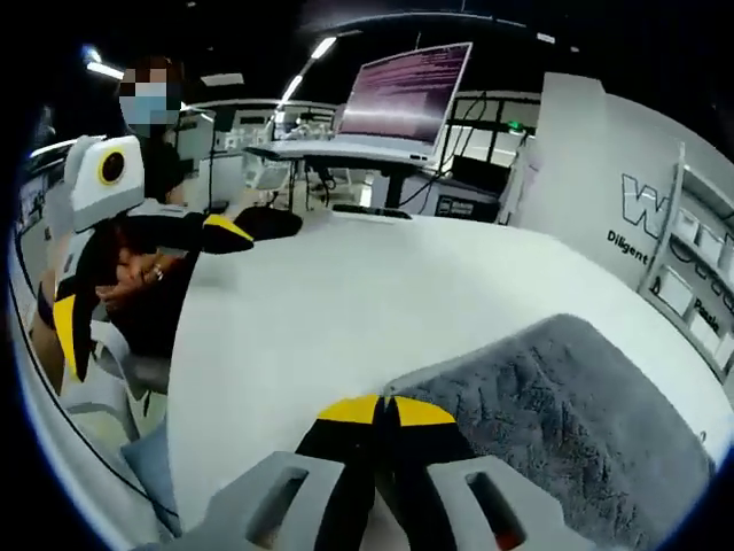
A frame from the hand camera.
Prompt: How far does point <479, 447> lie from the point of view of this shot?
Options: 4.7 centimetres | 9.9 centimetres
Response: 9.9 centimetres

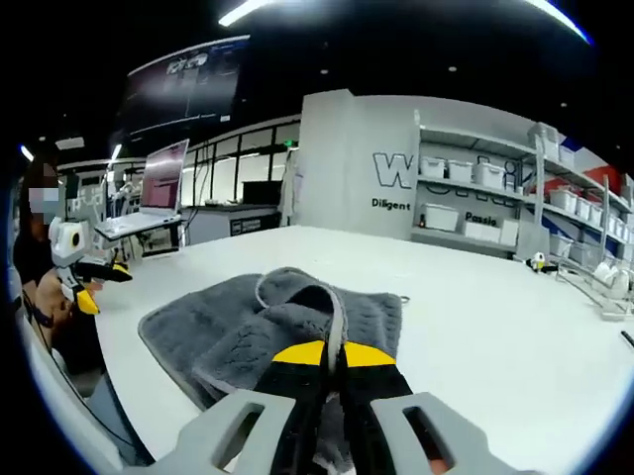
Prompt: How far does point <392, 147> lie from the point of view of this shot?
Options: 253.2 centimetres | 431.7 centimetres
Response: 253.2 centimetres

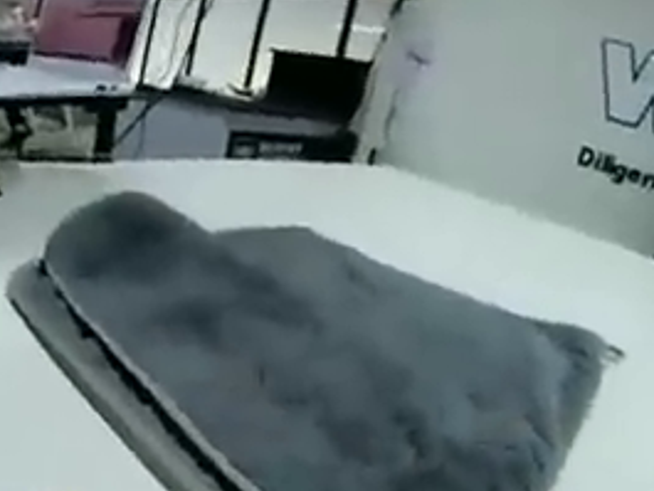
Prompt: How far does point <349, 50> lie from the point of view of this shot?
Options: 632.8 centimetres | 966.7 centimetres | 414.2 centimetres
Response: 414.2 centimetres

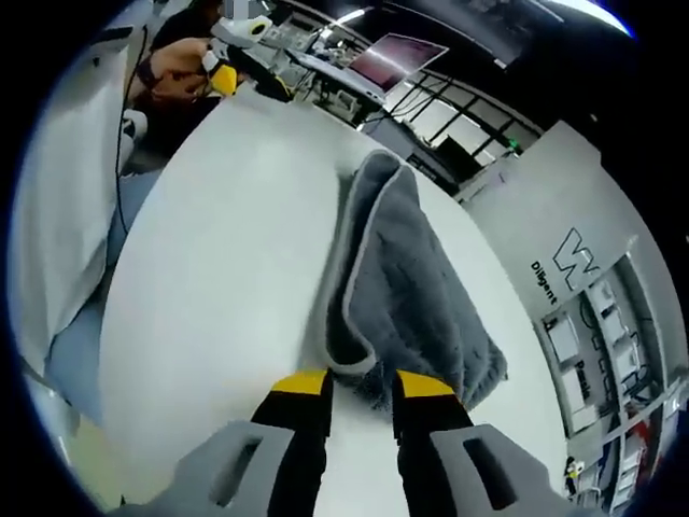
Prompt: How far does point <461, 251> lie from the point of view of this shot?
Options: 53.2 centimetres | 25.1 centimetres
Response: 53.2 centimetres

